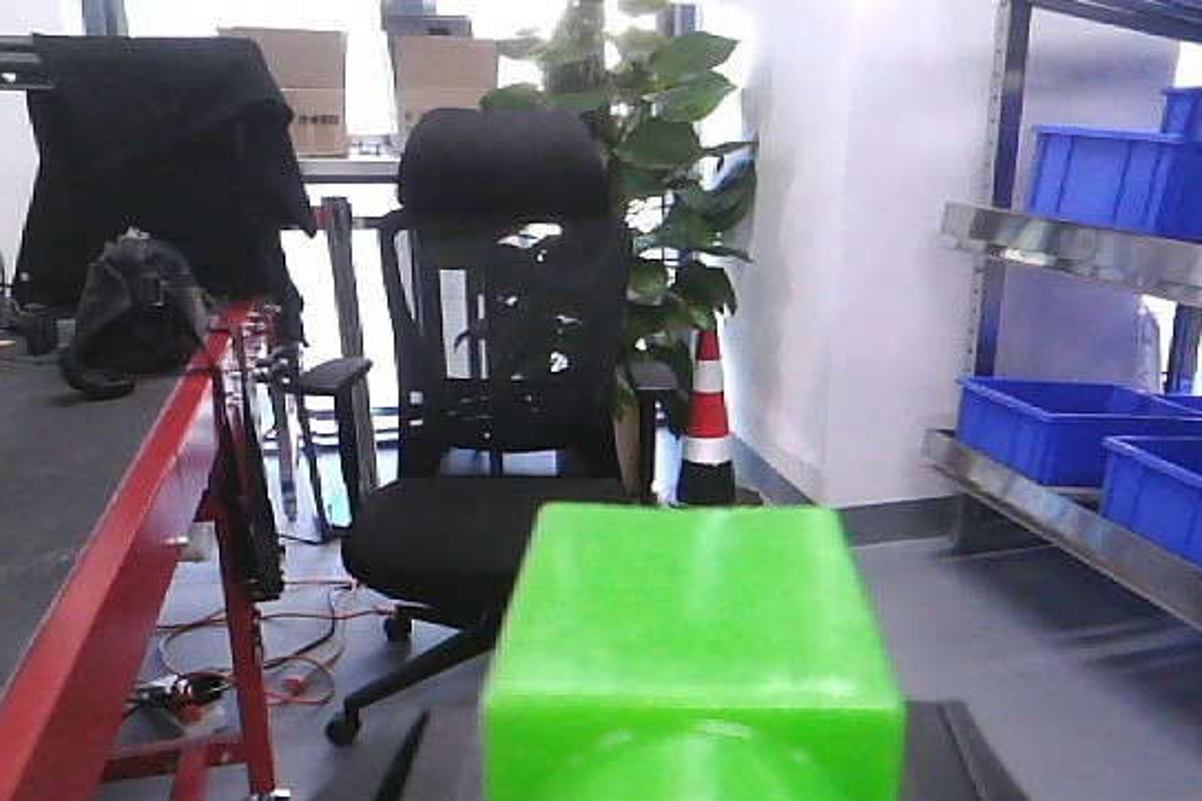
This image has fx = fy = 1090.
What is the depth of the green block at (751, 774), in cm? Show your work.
Physical span ~ 3.2 cm
Endpoints: (485, 774), (899, 774)
Span in the image = 899 - 485 = 414 px
Depth = focal length * physical span / span in the image = 1090 * 3.2 / 414 = 8.4 cm
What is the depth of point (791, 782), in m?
0.08
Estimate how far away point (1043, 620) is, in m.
2.37
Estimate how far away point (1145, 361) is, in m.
2.71
